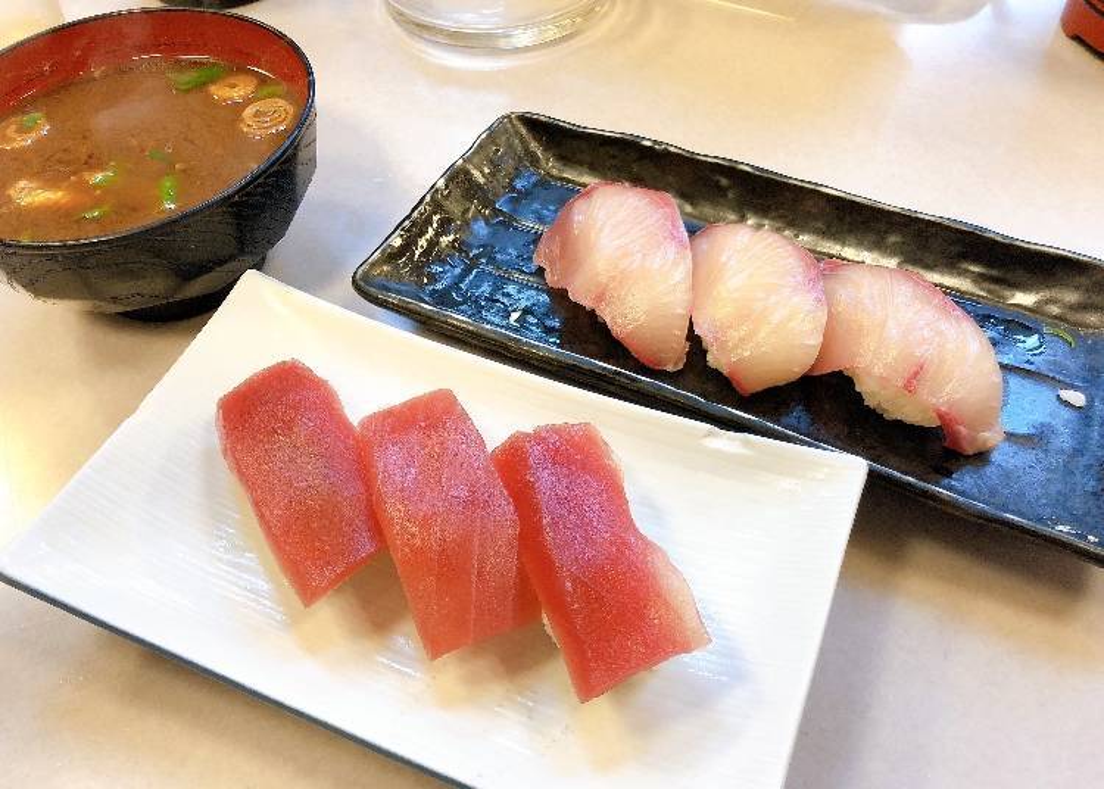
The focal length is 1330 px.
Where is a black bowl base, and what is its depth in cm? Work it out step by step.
Position in the image: (186, 303)
Opposite edges: (121, 317), (264, 264)
Size in the image = sqrt((264 - 121)^2 + (317 - 264)^2) = 153 px
Real size: about 5.2 cm
Depth = focal length * real size / size in the image = 1330 * 5.2 / 153 = 45.2 cm
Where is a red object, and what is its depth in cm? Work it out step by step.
Position in the image: (595, 560)
Opposite edges: (536, 430), (642, 669)
Size in the image = sqrt((642 - 536)^2 + (669 - 430)^2) = 261 px
Real size: about 6.7 cm
Depth = focal length * real size / size in the image = 1330 * 6.7 / 261 = 34.1 cm
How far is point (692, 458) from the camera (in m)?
0.38
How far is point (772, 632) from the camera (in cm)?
34.9
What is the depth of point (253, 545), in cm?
37.4
